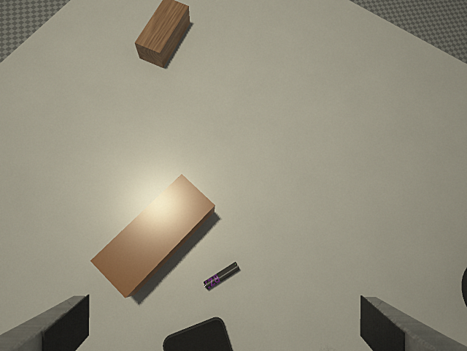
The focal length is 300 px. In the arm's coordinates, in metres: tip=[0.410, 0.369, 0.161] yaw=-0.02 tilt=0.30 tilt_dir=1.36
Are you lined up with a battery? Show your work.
Battery: pixel (221, 276)
Spot straight below the gripper: (213, 283)
Offset right in the picture ~ 0.009 m
Offset up in the picture ~ 0.008 m
Picture right, in the arm's axes = (cos(yaw), sin(yaw)) = (cos(-0.02), sin(-0.02)) = (1.000, -0.020)
Picture up, in the arm's axes = (-sin(yaw), cos(yaw)) = (0.020, 1.000)
Move = offset right * picture right + offset up * picture up = 0.009 * (1.000, -0.020) + 0.008 * (0.020, 1.000) = (0.009, 0.008) m
Goal = tip + move = (0.410, 0.369) + (0.009, 0.008) = (0.419, 0.377) m
Length of the move = sqrt(0.009**2 + 0.008**2) = 0.012 m
Lined up (within 0.02 m)? 0.012 < 0.02, so yes
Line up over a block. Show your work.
Block: pixel (153, 236)
Spot straight below the gripper: (213, 283)
Offset right in the picture ~ -0.067 m
Offset up in the picture ~ 0.049 m
Picture right, in the arm's axes = (cos(yaw), sin(yaw)) = (cos(-0.02), sin(-0.02)) = (1.000, -0.020)
Picture up, in the arm's axes = (-sin(yaw), cos(yaw)) = (0.020, 1.000)
Move = offset right * picture right + offset up * picture up = -0.067 * (1.000, -0.020) + 0.049 * (0.020, 1.000) = (-0.066, 0.050) m
Goal = tip + move = (0.410, 0.369) + (-0.066, 0.050) = (0.344, 0.419) m
Length of the move = sqrt((-0.066)**2 + 0.050**2) = 0.083 m
Lined up before the move (within 0.02 m)? 0.083 >= 0.02, so no
